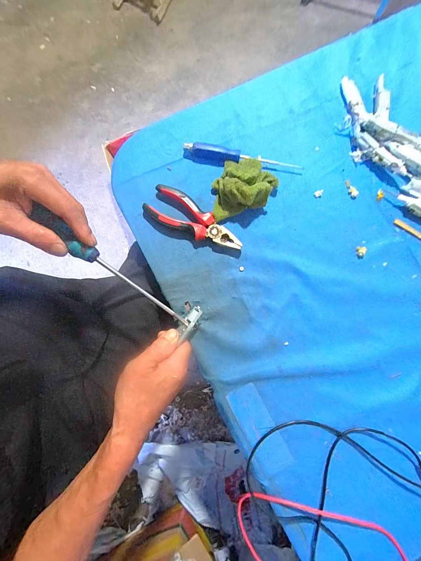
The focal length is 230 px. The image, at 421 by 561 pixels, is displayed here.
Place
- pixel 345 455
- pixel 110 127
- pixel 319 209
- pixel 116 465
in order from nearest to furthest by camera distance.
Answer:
1. pixel 116 465
2. pixel 345 455
3. pixel 319 209
4. pixel 110 127

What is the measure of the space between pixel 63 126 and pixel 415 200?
4.658 feet

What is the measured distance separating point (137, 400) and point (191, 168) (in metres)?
0.342

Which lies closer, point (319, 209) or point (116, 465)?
point (116, 465)

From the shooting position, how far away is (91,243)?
10.92 inches

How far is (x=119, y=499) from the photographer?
842mm

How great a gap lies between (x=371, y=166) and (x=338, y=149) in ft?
0.196

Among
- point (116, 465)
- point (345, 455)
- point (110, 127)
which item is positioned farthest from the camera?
point (110, 127)

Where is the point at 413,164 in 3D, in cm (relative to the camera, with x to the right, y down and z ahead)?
(31.3, -17.9, 35.9)

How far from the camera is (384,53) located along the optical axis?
429mm

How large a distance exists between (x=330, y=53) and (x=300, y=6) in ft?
4.970

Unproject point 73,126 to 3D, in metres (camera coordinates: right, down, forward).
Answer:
(-0.665, -0.745, 1.129)

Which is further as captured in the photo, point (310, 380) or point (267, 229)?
point (267, 229)

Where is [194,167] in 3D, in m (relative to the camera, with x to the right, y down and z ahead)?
(-0.027, -0.184, 0.379)

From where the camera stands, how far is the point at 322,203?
372 mm

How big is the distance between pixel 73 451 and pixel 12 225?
28.9cm

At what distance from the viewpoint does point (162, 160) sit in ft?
1.243

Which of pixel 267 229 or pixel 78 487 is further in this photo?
pixel 267 229

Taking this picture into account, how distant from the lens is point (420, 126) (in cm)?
39.0

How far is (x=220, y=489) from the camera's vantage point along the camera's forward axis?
0.804 meters

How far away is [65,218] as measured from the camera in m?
0.256

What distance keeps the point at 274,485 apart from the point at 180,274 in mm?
302

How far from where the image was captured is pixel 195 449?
0.769m
